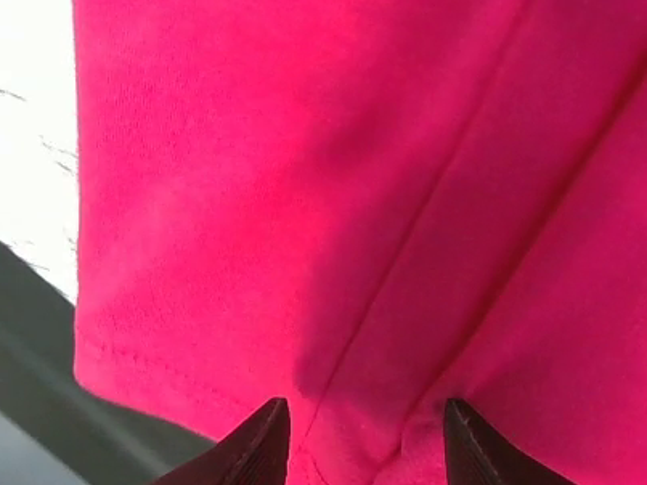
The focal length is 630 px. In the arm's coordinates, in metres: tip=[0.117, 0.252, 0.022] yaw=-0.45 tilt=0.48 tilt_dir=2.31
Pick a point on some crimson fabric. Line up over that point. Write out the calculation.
Crimson fabric: at (551, 180)
Where the gripper would land: (365, 409)
Gap right in the picture ≈ 0.031 m
Gap up in the picture ≈ 0.063 m
Picture right, in the arm's axes = (cos(yaw), sin(yaw)) = (cos(-0.45), sin(-0.45)) = (0.900, -0.435)
Picture up, in the arm's axes = (-sin(yaw), cos(yaw)) = (0.435, 0.900)
Move = gap right × picture right + gap up × picture up = 0.031 × (0.900, -0.435) + 0.063 × (0.435, 0.900) = (0.055, 0.043) m
Target = tip + move = (0.117, 0.252) + (0.055, 0.043) = (0.172, 0.295) m
Length of the move = √(0.055² + 0.043²) = 0.070 m
Lined up before moving (within 0.02 m)? 0.070 ≥ 0.02, so no
